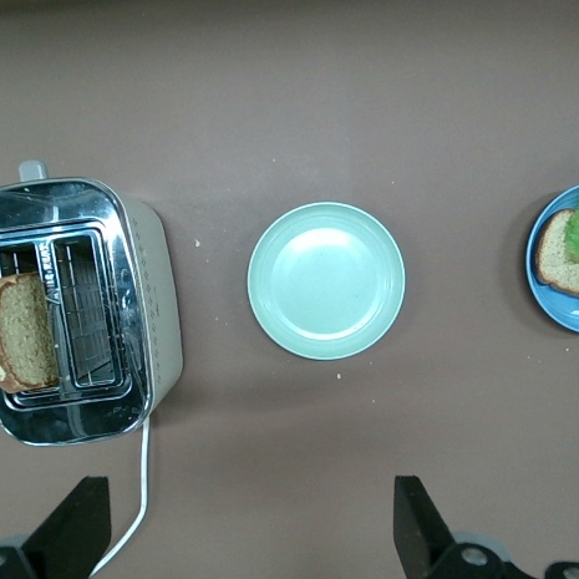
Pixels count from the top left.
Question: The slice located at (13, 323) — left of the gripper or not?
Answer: yes

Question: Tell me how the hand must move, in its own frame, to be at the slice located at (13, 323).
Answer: 22.6 cm left, 2.4 cm up, 25.5 cm forward

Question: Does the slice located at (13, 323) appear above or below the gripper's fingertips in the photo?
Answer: above

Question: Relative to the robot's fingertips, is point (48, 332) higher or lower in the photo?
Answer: higher

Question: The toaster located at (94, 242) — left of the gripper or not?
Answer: yes

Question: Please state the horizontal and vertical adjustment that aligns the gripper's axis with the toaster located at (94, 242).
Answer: 16.3 cm left, 9.4 cm up

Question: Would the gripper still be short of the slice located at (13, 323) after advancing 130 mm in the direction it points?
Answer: yes

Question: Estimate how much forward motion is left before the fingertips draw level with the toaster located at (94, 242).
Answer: 28.1 cm

